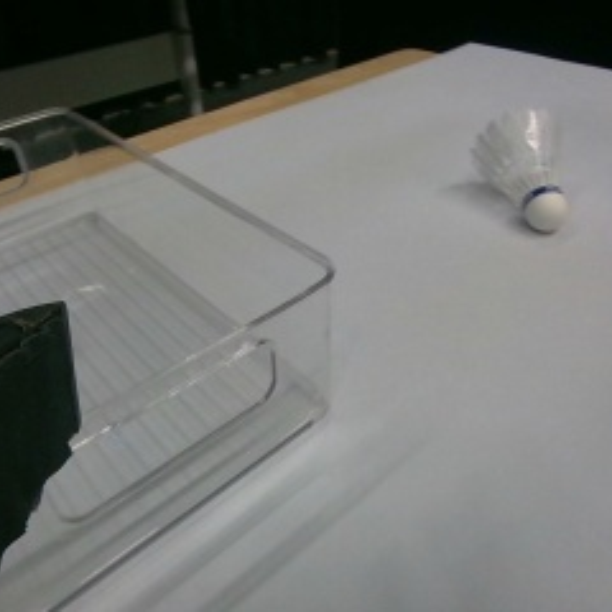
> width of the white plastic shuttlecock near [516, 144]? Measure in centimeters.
about 4.6 cm
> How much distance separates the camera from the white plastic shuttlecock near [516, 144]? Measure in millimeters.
about 367 mm
